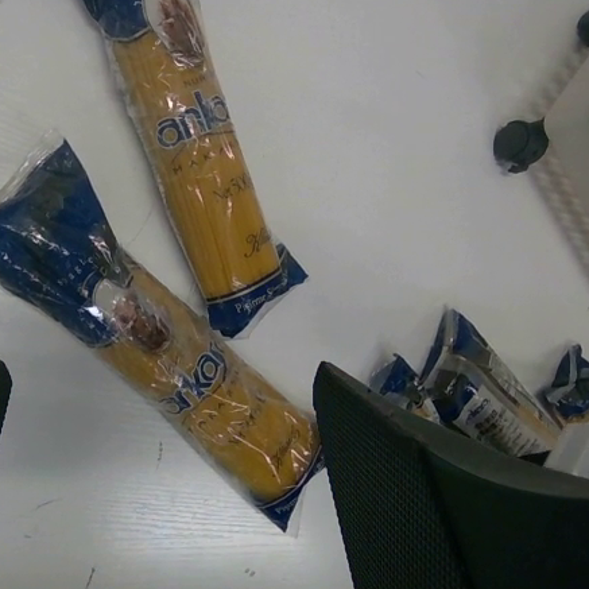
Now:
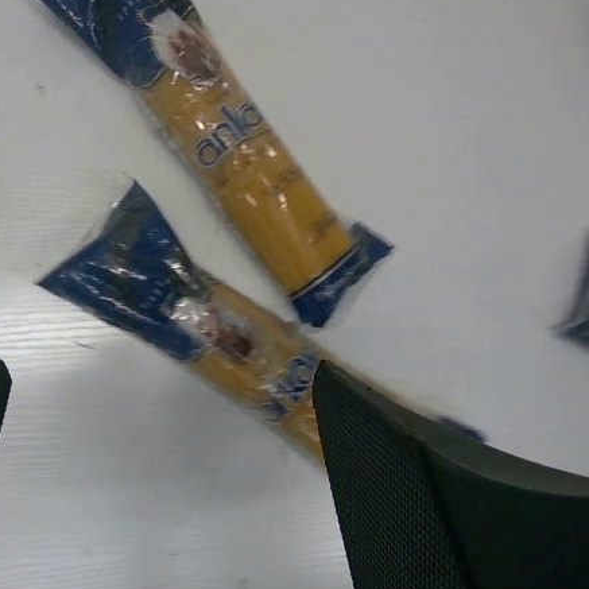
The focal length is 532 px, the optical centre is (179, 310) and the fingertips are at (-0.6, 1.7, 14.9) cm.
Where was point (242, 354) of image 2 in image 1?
[155, 346]
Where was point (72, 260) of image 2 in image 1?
out of view
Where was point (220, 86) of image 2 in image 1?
[199, 70]
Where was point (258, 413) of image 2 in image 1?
[159, 404]
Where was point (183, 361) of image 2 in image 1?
[92, 346]
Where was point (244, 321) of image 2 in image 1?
[160, 311]
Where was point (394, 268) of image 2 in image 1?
[300, 296]
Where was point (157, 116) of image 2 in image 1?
[123, 76]
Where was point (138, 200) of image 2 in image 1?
[66, 163]
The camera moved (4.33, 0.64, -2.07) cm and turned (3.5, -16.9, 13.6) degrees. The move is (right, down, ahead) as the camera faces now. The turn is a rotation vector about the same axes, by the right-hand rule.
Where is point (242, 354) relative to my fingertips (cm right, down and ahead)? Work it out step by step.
Same point in image 1: (155, 346)
Lens distortion: small
Corrected for the turn = (155, 346) rotated by (-3.5, 16.9, -13.6) degrees = (327, 366)
Disparity in x = 327 - 242 = 85 px
Pixels from centre = 327 - 179 = 148 px
Depth = (focal length * move right - pixels from centre * move ahead) / disparity = (532 * 4.33 - 148 * (-2.07)) / 85 = (2303.56 - (-306.36)) / 85 = 2609.92 / 85 = 30.7 cm
Right of the camera = (x - centre x) * depth / focal length = (242 - 179) * 30.7 / 532 = 3.6 cm
Down from the camera = (y - centre y) * depth / focal length = (354 - 310) * 30.7 / 532 = 2.5 cm
From the fingertips = (right, down, depth) - fingertips = (3.6, 2.5, 30.7) - (-0.6, 1.7, 14.9) = (4.2, 0.8, 15.8) cm
Between the fingers? no
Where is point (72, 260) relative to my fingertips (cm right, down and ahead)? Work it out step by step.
Same point in image 1: out of view, so can't triangulate
Depth ≈ 30.4 cm
Right of the camera = (x - centre x) * depth / focal length = (72 - 179) * 30.4 / 532 = -6.1 cm
Down from the camera = (y - centre y) * depth / focal length = (260 - 310) * 30.4 / 532 = -2.9 cm
From the fingertips = (right, down, depth) - fingertips = (-6.1, -2.9, 30.4) - (-0.6, 1.7, 14.9) = (-5.5, -4.6, 15.5) cm
Between the fingers? no
